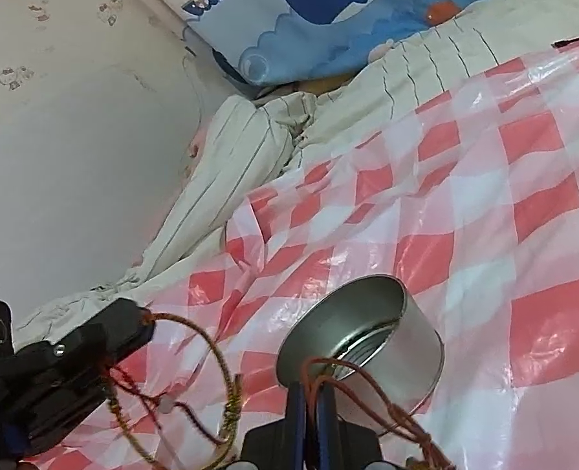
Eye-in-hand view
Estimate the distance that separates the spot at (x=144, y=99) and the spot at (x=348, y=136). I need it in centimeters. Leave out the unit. 81.5
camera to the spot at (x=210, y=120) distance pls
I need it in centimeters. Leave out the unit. 92.3
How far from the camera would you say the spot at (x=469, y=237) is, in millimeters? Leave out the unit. 277
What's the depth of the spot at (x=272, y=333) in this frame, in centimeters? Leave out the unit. 32.0
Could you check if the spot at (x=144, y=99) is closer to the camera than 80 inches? yes
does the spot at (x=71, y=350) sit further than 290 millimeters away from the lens no
